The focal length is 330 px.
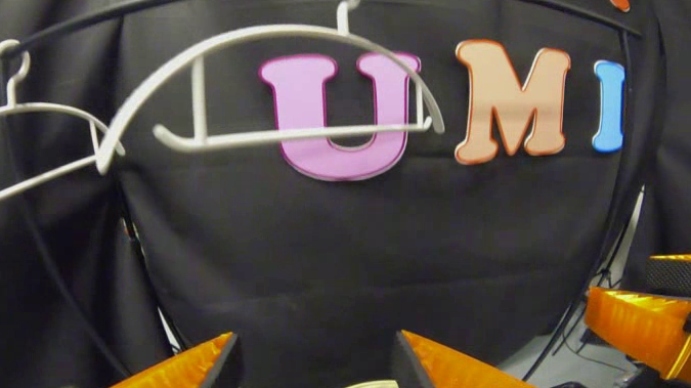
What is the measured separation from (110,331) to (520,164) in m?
1.014

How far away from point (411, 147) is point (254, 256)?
0.405 m

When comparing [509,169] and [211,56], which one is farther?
[509,169]

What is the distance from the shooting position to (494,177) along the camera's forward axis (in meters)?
0.657

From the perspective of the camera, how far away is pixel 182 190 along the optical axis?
23.16 inches

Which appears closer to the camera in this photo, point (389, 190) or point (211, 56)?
point (211, 56)

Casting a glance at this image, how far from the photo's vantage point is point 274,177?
61.2 cm

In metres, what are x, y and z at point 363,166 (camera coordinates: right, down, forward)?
(0.036, -0.060, 0.622)

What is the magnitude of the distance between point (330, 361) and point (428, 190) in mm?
576

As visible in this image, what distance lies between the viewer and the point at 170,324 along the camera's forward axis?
68.8 cm

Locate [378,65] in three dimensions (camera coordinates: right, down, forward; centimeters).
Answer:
(6.2, -26.2, 54.5)

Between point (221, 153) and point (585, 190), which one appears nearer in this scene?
point (221, 153)

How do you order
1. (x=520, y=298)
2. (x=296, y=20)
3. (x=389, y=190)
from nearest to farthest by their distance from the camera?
(x=296, y=20)
(x=389, y=190)
(x=520, y=298)

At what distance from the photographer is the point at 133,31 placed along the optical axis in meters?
0.469

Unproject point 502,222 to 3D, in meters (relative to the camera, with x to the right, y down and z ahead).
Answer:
(0.368, 0.075, 0.703)

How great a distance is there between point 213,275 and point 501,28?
85.4 centimetres

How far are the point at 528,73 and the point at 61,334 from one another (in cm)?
109.2

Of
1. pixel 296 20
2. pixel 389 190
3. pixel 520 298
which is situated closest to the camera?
pixel 296 20

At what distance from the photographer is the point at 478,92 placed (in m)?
0.559

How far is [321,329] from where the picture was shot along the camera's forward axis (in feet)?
2.415

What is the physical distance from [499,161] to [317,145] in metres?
0.384

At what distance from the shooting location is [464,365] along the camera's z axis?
0.117 m

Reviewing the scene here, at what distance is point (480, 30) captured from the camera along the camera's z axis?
0.531 meters
